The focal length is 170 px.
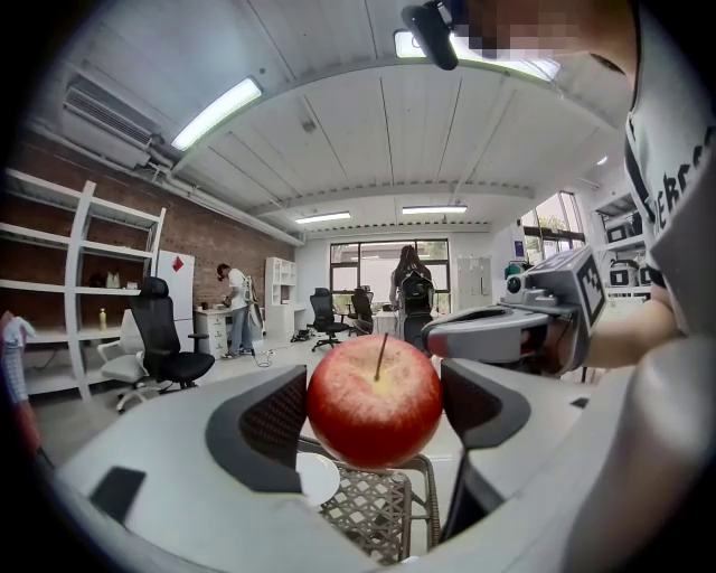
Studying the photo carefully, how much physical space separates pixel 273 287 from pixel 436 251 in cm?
409.2

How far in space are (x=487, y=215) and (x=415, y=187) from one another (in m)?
2.23

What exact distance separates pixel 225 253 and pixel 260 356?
6.313 feet

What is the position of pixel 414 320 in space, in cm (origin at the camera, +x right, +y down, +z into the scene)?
(41.4, 32.6, 144.5)

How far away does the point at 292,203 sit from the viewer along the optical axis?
110.30 inches

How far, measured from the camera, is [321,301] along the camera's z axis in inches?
116.28

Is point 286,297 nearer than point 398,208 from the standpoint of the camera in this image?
No

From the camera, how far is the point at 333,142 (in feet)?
5.27

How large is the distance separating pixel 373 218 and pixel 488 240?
123.84 inches

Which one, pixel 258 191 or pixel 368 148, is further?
pixel 258 191

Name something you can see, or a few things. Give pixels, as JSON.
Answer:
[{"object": "apple", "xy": [375, 402]}]

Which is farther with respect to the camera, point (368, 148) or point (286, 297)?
point (286, 297)

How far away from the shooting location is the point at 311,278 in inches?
173.92

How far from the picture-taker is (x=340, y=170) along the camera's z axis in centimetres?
214.4

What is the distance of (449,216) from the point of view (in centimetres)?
363.0

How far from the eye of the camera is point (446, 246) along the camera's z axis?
419.1 centimetres

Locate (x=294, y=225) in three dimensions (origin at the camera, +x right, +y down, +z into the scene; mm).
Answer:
(-1870, -1501, 3996)

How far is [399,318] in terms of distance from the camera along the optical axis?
1.68 meters
